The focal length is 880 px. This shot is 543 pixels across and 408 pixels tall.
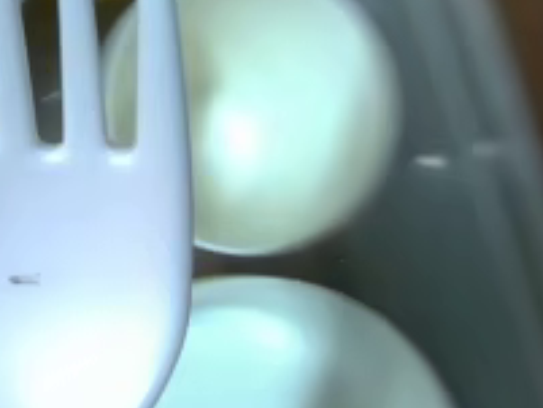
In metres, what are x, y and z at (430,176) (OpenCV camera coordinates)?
(0.055, -0.010, 0.344)

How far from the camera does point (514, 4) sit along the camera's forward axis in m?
0.358

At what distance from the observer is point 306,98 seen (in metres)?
0.239

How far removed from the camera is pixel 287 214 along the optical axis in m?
0.234

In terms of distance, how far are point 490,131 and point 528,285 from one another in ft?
0.189

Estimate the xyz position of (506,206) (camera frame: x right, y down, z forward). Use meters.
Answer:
(0.082, 0.001, 0.353)

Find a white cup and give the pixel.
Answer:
[260, 106]

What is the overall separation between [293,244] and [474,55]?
152 millimetres

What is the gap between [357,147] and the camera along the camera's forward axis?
23.8cm

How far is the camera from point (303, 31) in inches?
9.26

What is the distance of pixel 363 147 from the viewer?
23.8cm

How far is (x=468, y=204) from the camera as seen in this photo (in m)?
0.348

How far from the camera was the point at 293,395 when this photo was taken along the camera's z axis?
0.285 metres

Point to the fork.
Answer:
[47, 241]
